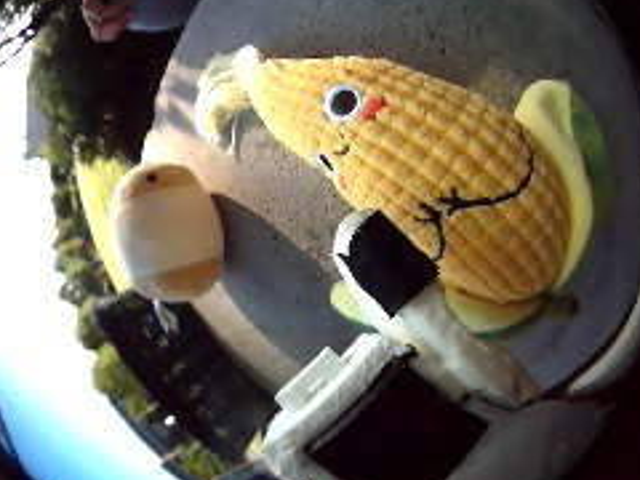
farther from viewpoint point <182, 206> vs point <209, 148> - point <209, 148>
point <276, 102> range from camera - 7 centimetres
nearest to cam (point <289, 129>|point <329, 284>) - point <289, 129>
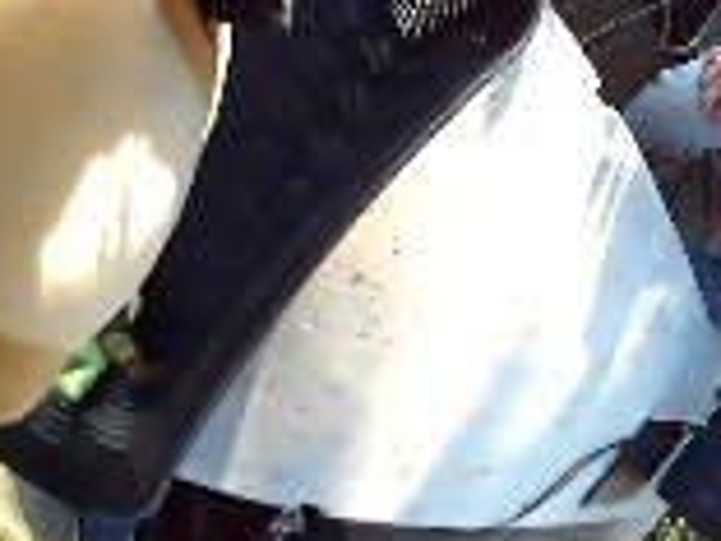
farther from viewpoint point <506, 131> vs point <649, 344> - point <649, 344>
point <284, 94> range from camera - 23 centimetres
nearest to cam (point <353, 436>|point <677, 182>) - point <353, 436>
